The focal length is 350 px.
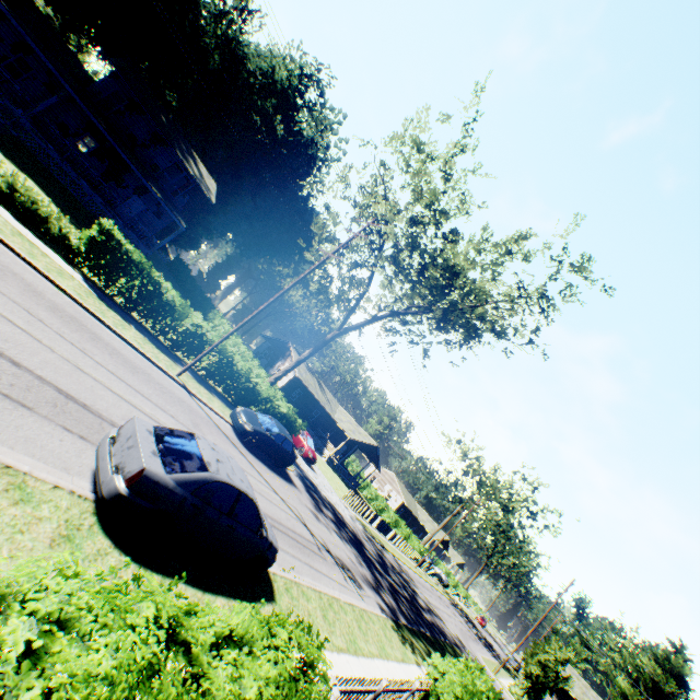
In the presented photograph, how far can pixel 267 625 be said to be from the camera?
167 inches

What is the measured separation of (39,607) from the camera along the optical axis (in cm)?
210

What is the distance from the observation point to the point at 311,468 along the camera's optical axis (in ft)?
99.0

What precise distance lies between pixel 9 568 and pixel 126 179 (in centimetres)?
3349

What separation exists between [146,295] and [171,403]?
251 inches

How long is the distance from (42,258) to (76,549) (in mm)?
11275

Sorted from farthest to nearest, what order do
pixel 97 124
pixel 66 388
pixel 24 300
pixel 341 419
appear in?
pixel 341 419, pixel 97 124, pixel 24 300, pixel 66 388

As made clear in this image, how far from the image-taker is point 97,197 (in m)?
24.6

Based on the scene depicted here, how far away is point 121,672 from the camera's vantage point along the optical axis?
2.31m

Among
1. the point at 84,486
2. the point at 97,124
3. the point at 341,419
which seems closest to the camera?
the point at 84,486

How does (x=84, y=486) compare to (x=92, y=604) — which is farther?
(x=84, y=486)

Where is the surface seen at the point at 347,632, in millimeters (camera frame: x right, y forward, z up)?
(-83, 10641, -8596)

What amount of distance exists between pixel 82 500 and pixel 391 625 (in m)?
15.0

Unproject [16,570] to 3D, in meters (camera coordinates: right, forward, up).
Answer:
(-2.08, 2.18, -1.37)

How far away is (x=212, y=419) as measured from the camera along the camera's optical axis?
51.1ft

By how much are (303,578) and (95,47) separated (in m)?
55.4

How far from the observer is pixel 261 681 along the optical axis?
3318mm

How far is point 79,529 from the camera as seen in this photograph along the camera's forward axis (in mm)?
5090

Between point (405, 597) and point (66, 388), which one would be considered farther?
point (405, 597)

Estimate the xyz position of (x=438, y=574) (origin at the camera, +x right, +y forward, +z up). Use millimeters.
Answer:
(15581, 61938, -39775)

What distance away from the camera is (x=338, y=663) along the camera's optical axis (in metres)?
8.79

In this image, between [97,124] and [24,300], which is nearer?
[24,300]

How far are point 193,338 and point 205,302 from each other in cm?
2787
